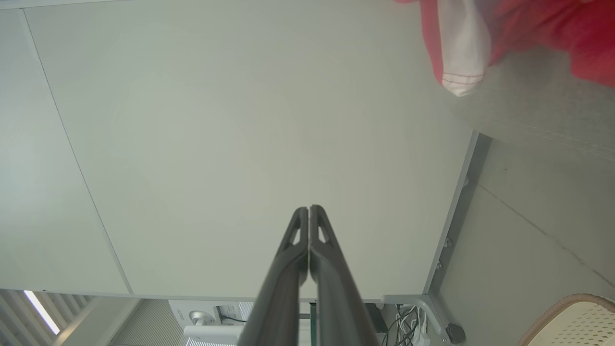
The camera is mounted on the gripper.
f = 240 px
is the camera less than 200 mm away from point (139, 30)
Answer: No.
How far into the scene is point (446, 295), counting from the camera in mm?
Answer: ~908 mm.
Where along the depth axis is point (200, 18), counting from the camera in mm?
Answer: ~551 mm.
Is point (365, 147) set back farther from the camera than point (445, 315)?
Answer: No.
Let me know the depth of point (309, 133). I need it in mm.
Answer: ~666 mm.
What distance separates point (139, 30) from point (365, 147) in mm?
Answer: ~651 mm.
